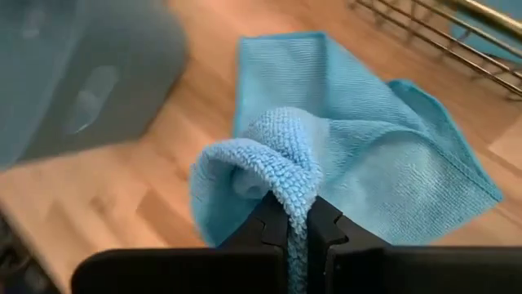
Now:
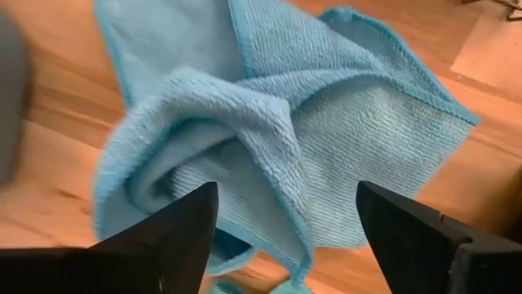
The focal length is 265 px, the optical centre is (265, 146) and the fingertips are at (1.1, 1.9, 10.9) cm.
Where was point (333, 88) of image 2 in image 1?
[389, 137]
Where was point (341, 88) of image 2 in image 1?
[395, 138]
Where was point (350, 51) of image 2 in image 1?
[405, 112]
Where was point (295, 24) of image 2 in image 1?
[369, 84]
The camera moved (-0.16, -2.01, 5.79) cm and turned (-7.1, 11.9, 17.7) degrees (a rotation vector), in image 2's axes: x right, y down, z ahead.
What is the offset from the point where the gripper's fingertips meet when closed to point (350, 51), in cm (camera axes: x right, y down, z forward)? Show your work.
Match in image 1: (405, 112)
Lens distortion: small
Corrected for the turn = (405, 112) rotated by (7.1, -11.9, -17.7) degrees = (324, 51)
Disparity in x = 324 - 350 = -26 px
Pixels from centre = 324 - 265 = 59 px
Depth = (focal length * move right - pixels from centre * move ahead) / disparity = (265 * (-0.16) - 59 * 5.79) / (-26) = (-42.4 - 341.61) / (-26) = -384.01 / (-26) = 14.8 cm
Right of the camera = (x - centre x) * depth / focal length = (350 - 265) * 14.8 / 265 = 4.7 cm
Down from the camera = (y - centre y) * depth / focal length = (51 - 146) * 14.8 / 265 = -5.3 cm
From the fingertips = (right, down, depth) - fingertips = (4.7, -5.3, 14.8) - (1.1, 1.9, 10.9) = (3.6, -7.2, 3.9) cm
Between the fingers? no
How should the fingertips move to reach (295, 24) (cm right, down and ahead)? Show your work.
Match in image 1: (369, 84)
Lens distortion: small
Corrected for the turn = (369, 84) rotated by (7.1, -11.9, -17.7) degrees = (285, 32)
Disparity in x = 285 - 295 = -10 px
Pixels from centre = 285 - 265 = 20 px
Depth = (focal length * move right - pixels from centre * move ahead) / disparity = (265 * (-0.16) - 20 * 5.79) / (-10) = (-42.4 - 115.8) / (-10) = -158.2 / (-10) = 15.8 cm
Right of the camera = (x - centre x) * depth / focal length = (295 - 265) * 15.8 / 265 = 1.8 cm
Down from the camera = (y - centre y) * depth / focal length = (24 - 146) * 15.8 / 265 = -7.3 cm
From the fingertips = (right, down, depth) - fingertips = (1.8, -7.3, 15.8) - (1.1, 1.9, 10.9) = (0.7, -9.2, 4.9) cm
Between the fingers? no
